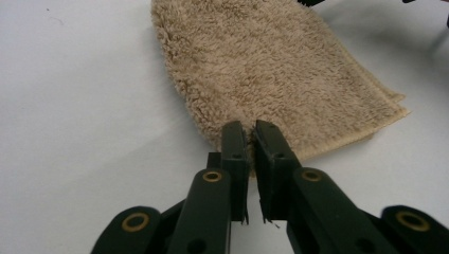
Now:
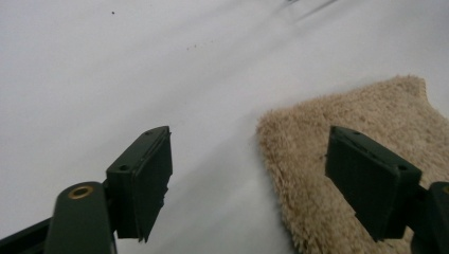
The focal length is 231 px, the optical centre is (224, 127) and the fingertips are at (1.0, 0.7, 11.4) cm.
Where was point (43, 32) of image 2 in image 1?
out of view
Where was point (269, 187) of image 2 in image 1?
[160, 60]
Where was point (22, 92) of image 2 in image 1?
out of view
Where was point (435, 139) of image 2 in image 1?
[311, 29]
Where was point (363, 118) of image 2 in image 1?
[256, 6]
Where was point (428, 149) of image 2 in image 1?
[303, 36]
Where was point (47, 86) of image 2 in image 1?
out of view
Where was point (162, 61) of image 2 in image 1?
out of view
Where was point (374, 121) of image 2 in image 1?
[264, 10]
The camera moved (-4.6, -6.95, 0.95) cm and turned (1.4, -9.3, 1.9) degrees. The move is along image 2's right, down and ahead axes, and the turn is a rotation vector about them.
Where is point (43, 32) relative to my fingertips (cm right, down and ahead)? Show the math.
Match in image 1: out of view, so can't triangulate
Depth by eye ≈ 18.8 cm
Right of the camera ≈ -14.9 cm
Down from the camera ≈ -7.8 cm
Offset = (right, down, depth) - fingertips = (-14.9, -7.8, 18.8) - (1.0, 0.7, 11.4) = (-15.9, -8.5, 7.4) cm
Would the fingertips close on that exact spot? no
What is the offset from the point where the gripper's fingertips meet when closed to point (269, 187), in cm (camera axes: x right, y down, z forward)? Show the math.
Match in image 1: (160, 60)
Lens distortion: small
With the camera's turn undone = (160, 60) rotated by (-1.4, 9.3, -1.9) degrees = (197, 70)
Disparity in y = 70 - 187 = -117 px
Pixels from centre = 70 - 127 = -57 px
Depth = (focal length × move down - pixels from centre × move ahead) / disparity = (231 × (-6.95) - (-57) × 0.95) / (-117) = (-1605.45 - (-54.15)) / (-117) = -1551.3 / (-117) = 13.3 cm
Right of the camera = (x - centre x) × depth / focal length = (269 - 224) × 13.3 / 231 = 2.6 cm
Down from the camera = (y - centre y) × depth / focal length = (187 - 127) × 13.3 / 231 = 3.5 cm
Offset = (right, down, depth) - fingertips = (2.6, 3.5, 13.3) - (1.0, 0.7, 11.4) = (1.6, 2.8, 1.9) cm
Would the fingertips close on that exact spot? no
